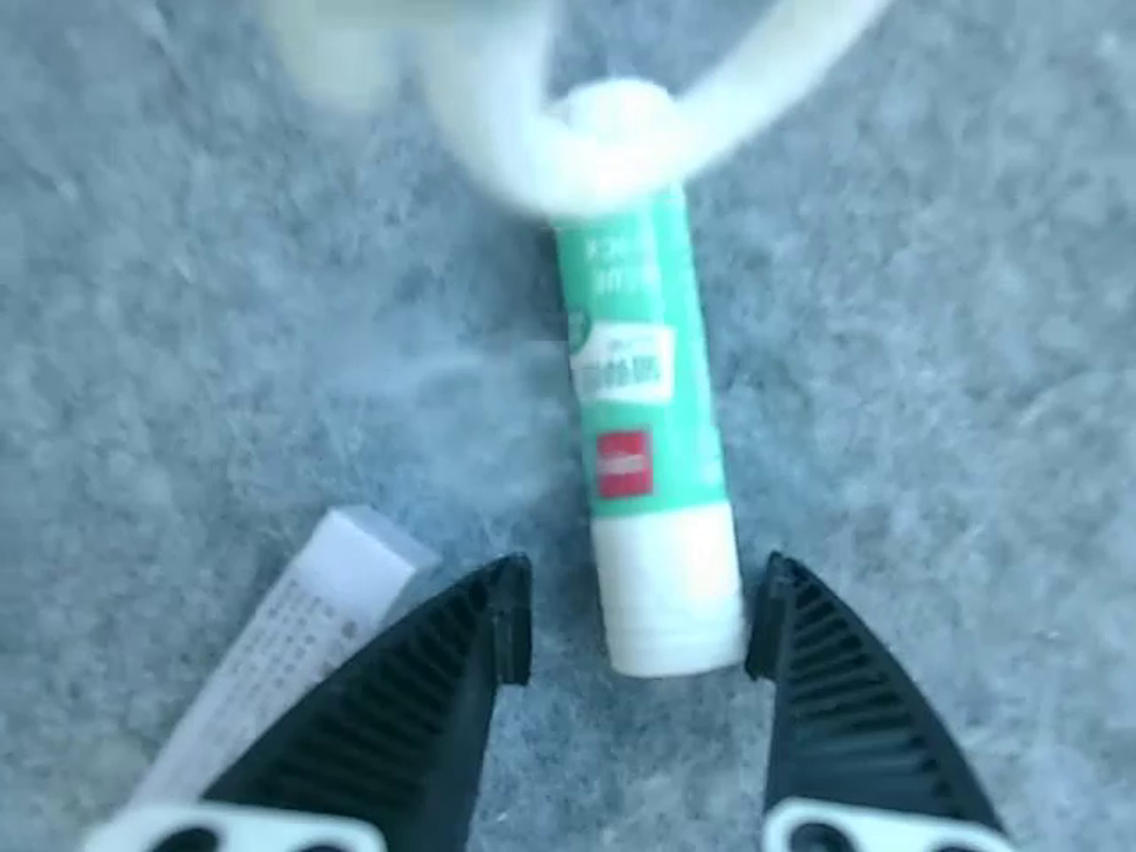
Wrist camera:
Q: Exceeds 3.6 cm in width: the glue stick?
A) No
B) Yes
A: A
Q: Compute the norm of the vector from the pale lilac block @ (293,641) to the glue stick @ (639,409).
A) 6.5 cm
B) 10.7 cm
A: A
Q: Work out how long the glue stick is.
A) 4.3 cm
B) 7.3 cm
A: B
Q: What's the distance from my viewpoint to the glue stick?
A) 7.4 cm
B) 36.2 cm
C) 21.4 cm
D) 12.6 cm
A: D
